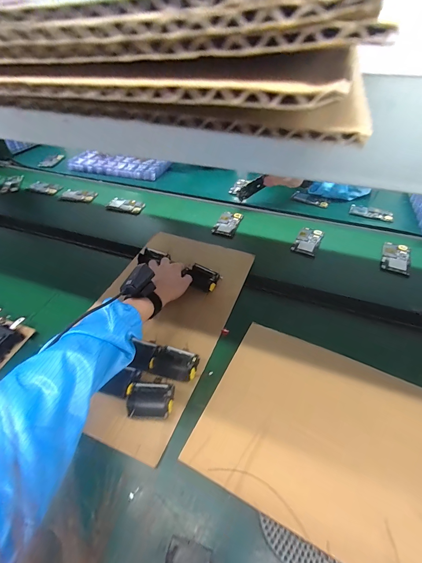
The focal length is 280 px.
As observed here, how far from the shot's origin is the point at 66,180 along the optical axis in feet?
3.459

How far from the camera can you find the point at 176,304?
2.023 feet

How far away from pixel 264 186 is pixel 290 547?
84.7 cm

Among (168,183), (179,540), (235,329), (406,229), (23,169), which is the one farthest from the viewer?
(23,169)

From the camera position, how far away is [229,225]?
84.5 centimetres

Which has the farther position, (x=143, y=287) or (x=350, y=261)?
(x=350, y=261)

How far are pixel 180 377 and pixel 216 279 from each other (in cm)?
24.0

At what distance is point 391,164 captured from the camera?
0.135 m

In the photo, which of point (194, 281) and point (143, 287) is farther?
point (194, 281)

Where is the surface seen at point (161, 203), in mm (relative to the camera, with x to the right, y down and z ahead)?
(-171, -273, 960)

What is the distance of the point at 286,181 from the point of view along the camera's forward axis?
0.863 m

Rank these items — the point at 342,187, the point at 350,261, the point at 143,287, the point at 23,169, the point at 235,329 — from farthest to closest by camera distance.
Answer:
the point at 23,169 > the point at 342,187 > the point at 350,261 > the point at 235,329 > the point at 143,287

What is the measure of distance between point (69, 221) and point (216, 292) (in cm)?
68.4

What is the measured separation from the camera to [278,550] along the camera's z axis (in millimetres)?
336

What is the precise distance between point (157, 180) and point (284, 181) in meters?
0.481

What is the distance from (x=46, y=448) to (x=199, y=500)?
0.724 feet

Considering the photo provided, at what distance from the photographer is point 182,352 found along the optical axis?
1.697 feet

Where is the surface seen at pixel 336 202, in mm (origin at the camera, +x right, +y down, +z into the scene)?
(426, -269, 934)

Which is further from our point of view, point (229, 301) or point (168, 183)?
point (168, 183)

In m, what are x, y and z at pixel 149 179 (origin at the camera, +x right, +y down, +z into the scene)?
(-0.233, -0.391, 1.050)

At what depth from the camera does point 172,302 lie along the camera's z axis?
617mm

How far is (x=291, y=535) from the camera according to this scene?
34.4 centimetres

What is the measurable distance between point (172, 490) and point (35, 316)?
46.3 cm
